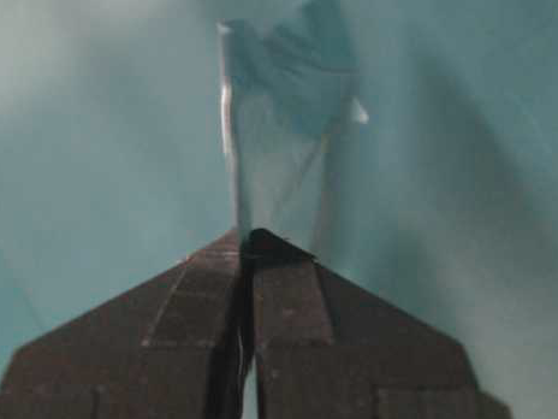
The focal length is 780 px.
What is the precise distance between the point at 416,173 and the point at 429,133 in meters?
0.018

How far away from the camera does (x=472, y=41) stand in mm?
307

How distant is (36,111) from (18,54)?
27 mm

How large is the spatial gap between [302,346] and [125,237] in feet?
0.934

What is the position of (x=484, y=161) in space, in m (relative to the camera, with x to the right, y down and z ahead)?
(0.082, -0.019, 0.316)

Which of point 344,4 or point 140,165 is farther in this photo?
point 140,165

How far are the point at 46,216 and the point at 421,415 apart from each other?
12.69 inches

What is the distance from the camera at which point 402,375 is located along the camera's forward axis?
0.082m

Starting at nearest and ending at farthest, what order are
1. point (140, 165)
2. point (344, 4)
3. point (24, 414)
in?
point (24, 414)
point (344, 4)
point (140, 165)

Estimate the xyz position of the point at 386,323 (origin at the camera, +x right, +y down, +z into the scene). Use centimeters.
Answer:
(1.3, 1.4, 9.7)

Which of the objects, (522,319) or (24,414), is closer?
(24,414)

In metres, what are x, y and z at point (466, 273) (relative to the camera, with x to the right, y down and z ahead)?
(0.078, 0.027, 0.327)

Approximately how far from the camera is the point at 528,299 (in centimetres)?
32.3

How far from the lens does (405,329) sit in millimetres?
95

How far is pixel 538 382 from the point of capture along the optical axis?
330 mm

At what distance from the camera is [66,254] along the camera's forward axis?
0.375m

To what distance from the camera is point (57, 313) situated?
0.384 metres

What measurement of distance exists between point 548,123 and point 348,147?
0.079 metres

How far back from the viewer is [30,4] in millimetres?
354

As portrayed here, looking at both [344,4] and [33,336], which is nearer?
[344,4]

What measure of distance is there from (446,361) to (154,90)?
11.05 inches

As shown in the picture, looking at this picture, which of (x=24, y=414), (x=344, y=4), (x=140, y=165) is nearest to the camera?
(x=24, y=414)

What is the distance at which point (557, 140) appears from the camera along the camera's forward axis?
0.307 m
